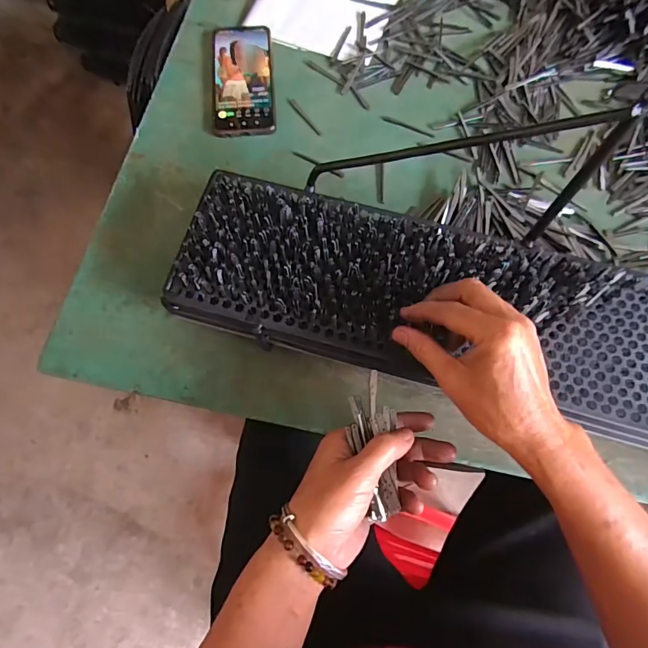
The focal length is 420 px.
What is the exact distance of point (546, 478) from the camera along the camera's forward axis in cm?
26.4

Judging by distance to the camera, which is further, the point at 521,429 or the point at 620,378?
the point at 620,378

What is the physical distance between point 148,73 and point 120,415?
2.495 ft

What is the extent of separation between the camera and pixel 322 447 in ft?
1.029

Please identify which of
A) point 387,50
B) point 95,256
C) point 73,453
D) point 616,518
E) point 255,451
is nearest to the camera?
point 616,518

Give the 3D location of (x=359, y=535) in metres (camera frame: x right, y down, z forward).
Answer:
(0.025, 0.150, 0.300)

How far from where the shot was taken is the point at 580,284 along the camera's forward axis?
14.25 inches

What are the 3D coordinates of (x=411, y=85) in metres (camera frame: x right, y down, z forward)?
(0.112, -0.306, 0.542)

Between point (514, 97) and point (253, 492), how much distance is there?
0.574m

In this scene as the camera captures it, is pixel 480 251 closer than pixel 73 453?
Yes

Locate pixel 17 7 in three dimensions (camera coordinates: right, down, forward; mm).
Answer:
(-990, -1024, 1367)

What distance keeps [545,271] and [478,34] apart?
1.293 ft

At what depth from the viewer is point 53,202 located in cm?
119.3

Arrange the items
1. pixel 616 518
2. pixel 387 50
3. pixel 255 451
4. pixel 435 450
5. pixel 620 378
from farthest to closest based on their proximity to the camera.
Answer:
pixel 387 50 > pixel 255 451 > pixel 620 378 > pixel 435 450 > pixel 616 518

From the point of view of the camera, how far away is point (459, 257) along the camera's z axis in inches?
14.50

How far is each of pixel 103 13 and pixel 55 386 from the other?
100.5cm

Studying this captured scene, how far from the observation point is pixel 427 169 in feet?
1.636

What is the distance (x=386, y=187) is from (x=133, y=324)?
0.316 meters

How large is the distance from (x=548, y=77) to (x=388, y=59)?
0.203m

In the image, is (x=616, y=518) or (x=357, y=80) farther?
(x=357, y=80)

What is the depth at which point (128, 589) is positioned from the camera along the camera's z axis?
899mm

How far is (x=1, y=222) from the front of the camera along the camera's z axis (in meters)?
1.107

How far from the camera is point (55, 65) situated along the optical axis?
1.265 meters
